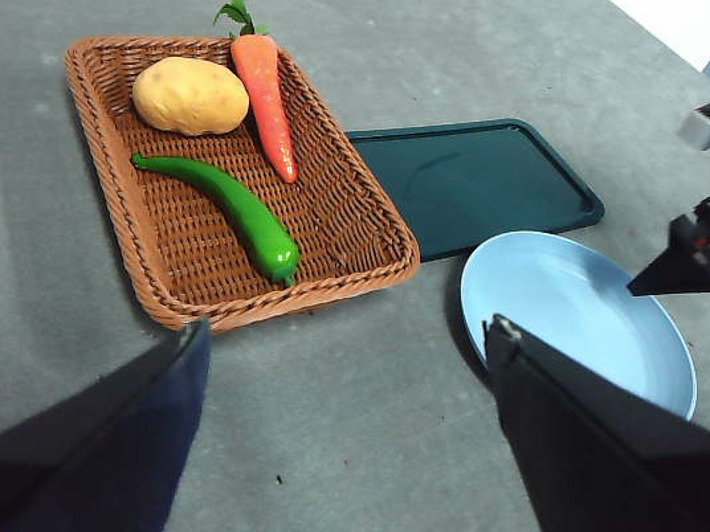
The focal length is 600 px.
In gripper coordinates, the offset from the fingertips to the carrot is 8 cm left, 2 cm up and 43 cm forward.
